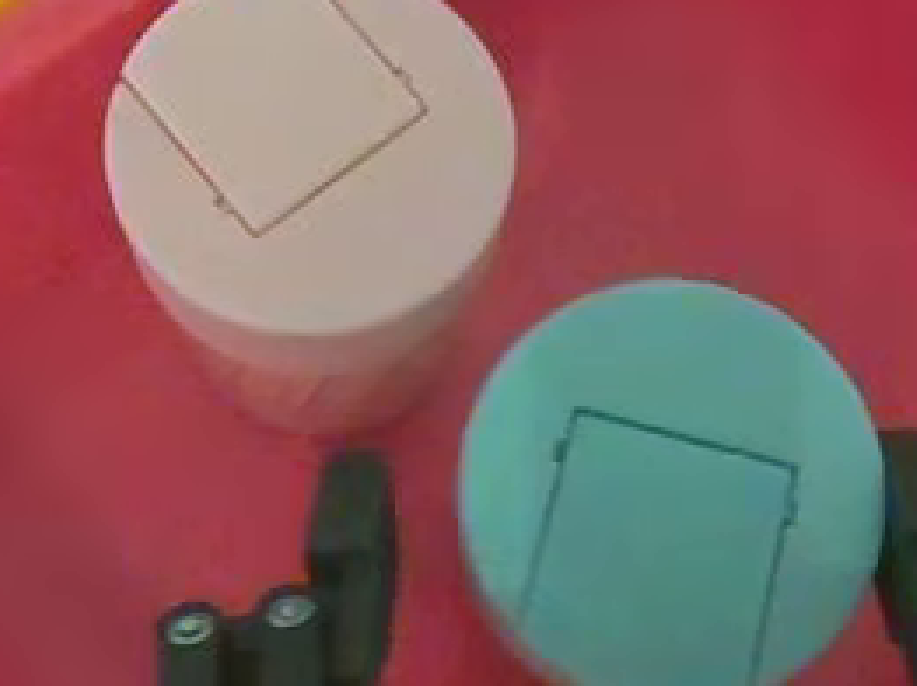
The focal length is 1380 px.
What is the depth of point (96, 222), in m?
0.226
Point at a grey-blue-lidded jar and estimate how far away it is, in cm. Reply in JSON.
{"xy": [666, 449], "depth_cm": 16.6}
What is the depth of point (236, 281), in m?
0.161
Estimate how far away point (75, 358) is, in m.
0.232
